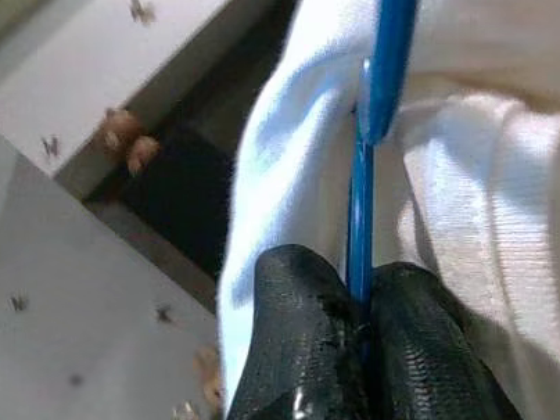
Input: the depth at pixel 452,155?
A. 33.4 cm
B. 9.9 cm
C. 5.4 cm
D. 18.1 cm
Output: B. 9.9 cm
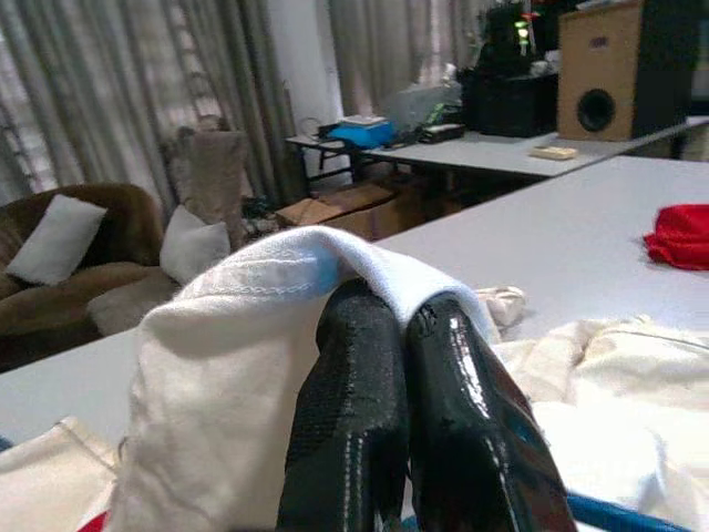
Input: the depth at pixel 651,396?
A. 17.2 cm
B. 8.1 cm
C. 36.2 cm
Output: C. 36.2 cm
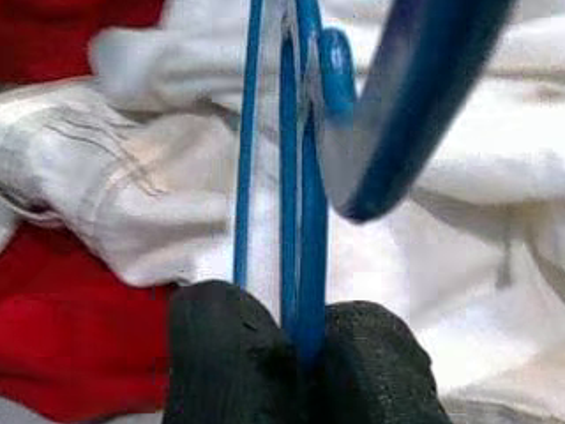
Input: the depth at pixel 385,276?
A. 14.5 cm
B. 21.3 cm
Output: B. 21.3 cm
